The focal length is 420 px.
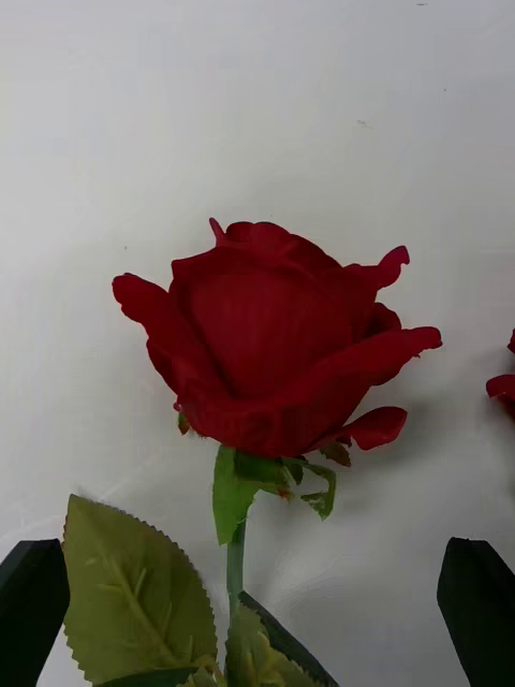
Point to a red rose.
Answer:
(273,345)

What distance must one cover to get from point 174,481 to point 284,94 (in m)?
0.17

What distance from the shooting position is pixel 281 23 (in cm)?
18.8

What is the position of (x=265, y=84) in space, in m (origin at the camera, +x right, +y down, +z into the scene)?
(0.005, -0.115, 0.184)

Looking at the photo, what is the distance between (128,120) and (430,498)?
199mm

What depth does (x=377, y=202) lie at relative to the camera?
0.568 feet

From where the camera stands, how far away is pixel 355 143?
17.8cm

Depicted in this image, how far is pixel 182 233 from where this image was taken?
17.5 centimetres

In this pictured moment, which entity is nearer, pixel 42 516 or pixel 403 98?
pixel 42 516

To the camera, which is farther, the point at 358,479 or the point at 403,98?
the point at 403,98

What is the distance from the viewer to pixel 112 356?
0.550 ft

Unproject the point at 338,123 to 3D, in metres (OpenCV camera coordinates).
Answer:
(0.036, -0.095, 0.179)

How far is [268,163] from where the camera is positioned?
0.18 m

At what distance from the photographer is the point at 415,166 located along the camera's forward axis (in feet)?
0.57

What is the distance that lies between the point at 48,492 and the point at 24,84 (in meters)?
0.18

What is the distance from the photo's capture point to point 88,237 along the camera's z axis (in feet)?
0.58

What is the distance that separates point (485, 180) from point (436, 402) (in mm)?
95
